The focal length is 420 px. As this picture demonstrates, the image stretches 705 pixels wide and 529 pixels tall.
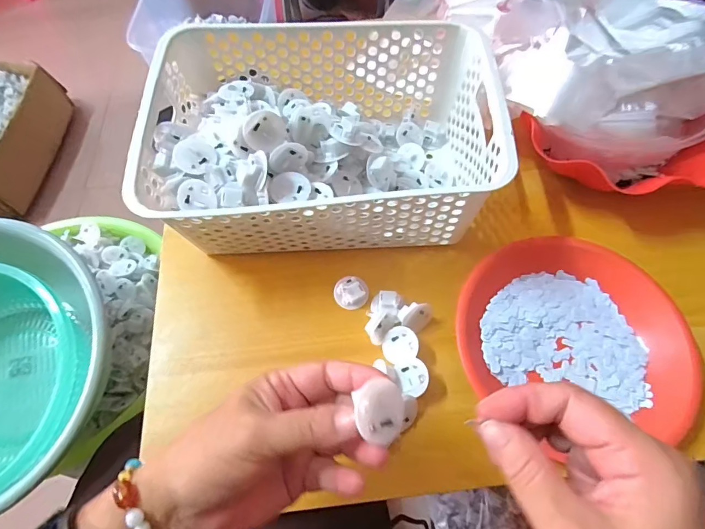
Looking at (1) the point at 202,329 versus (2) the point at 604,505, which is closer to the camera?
(2) the point at 604,505

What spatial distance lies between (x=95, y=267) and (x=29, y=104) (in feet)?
3.021

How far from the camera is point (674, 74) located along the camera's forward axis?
36.4 centimetres

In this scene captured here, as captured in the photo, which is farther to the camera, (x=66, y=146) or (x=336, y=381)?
(x=66, y=146)

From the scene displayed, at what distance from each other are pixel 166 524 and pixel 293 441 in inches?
3.01

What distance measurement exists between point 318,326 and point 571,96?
1.017 feet

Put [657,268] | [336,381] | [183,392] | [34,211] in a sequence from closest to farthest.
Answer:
[336,381]
[183,392]
[657,268]
[34,211]

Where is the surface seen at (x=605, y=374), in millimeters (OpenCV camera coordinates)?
(219, 95, 362)

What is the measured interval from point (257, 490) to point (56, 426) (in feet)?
0.906

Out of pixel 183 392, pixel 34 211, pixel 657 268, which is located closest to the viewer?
pixel 183 392

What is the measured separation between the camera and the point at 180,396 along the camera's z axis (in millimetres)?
362

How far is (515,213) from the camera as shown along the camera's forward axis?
43.9cm

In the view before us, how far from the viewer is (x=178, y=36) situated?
1.267ft

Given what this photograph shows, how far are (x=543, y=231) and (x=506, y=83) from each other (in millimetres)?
152

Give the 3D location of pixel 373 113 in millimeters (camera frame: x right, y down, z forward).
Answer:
(25, -175, 484)

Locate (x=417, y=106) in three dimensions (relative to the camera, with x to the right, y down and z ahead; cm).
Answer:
(7.4, -18.2, 48.1)

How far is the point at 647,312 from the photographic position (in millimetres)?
375

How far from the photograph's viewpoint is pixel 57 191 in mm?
1192

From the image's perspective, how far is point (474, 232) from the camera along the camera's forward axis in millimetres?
428

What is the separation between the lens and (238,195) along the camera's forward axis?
0.325 metres

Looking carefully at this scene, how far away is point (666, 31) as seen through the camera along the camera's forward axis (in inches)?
14.79

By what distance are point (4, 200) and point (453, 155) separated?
115.7cm

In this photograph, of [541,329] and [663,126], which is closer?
[541,329]
